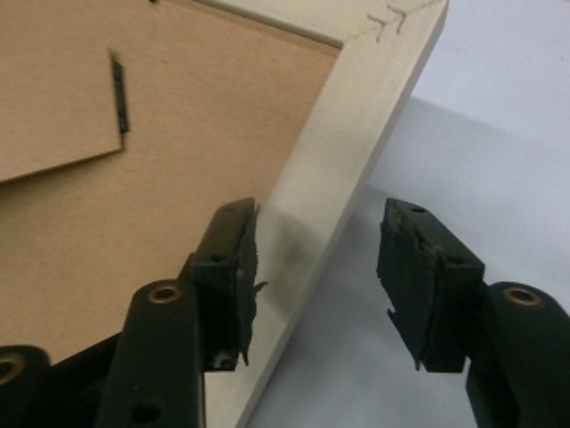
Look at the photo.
Give me the depth of the spot at pixel (276, 298).
10.5 centimeters
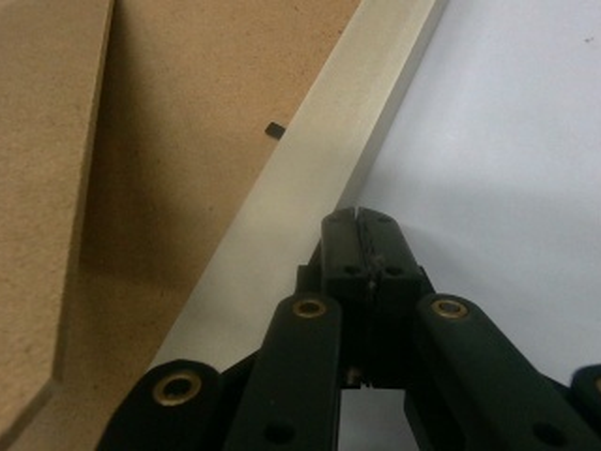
Give me the depth of the spot at pixel (588, 335).
10.4 centimeters
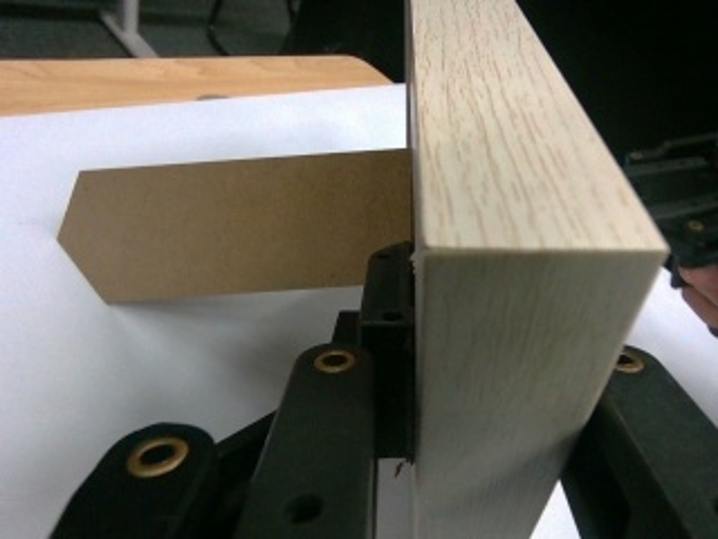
Give me the depth of the spot at pixel (205, 459).
5.9 centimeters
